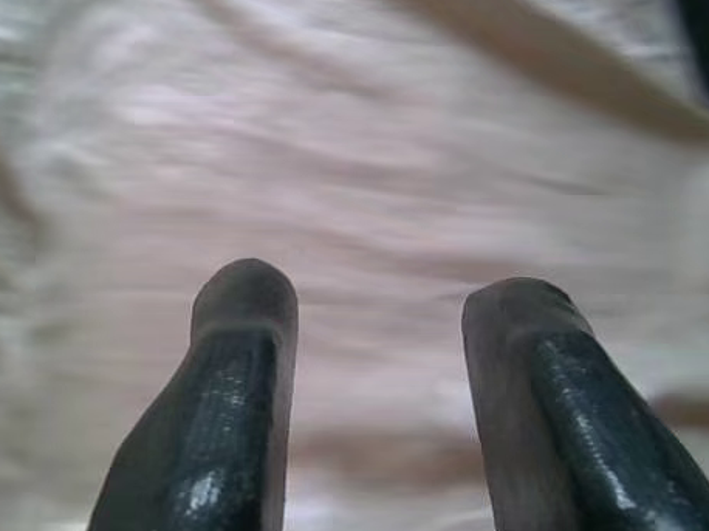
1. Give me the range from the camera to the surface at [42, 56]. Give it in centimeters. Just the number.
34.4
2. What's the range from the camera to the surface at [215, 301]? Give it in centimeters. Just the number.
8.8
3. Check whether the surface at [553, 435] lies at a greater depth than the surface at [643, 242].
no
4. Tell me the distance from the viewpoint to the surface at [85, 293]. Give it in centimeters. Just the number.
22.3
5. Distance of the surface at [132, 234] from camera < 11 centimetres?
no
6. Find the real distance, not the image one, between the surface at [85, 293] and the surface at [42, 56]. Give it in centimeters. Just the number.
19.3
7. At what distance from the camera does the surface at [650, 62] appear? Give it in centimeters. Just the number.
35.2
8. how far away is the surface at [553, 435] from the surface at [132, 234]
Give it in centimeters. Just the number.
20.3
